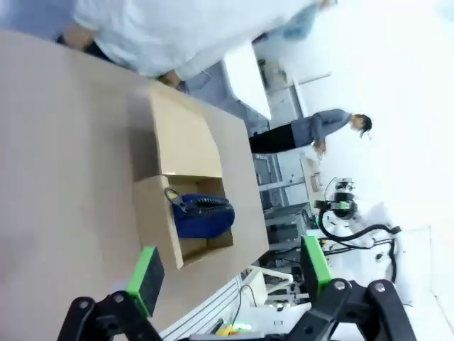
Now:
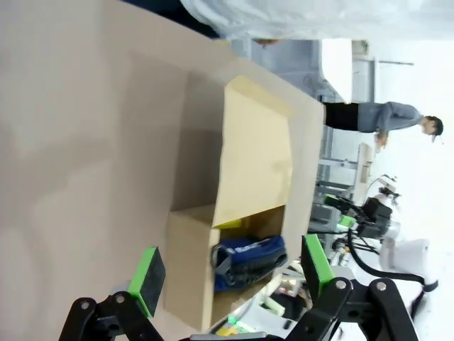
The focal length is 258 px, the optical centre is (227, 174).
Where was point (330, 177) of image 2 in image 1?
[289, 202]
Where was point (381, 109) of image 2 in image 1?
[311, 121]
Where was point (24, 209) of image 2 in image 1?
[37, 166]
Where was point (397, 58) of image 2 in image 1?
[314, 74]
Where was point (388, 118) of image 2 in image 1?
[320, 127]
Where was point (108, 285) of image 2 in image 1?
[95, 234]
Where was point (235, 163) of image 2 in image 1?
[167, 135]
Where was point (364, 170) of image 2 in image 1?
[313, 180]
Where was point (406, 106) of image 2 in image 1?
[333, 111]
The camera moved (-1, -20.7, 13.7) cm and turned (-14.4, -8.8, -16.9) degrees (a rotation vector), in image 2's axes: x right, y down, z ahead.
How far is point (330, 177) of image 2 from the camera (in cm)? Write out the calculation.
Match in image 1: (289, 202)
Lens distortion: too large to triangulate
Depth ≈ 352.0 cm
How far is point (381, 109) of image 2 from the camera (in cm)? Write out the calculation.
Match in image 1: (311, 121)
Lens distortion: too large to triangulate
Depth ≈ 203.1 cm
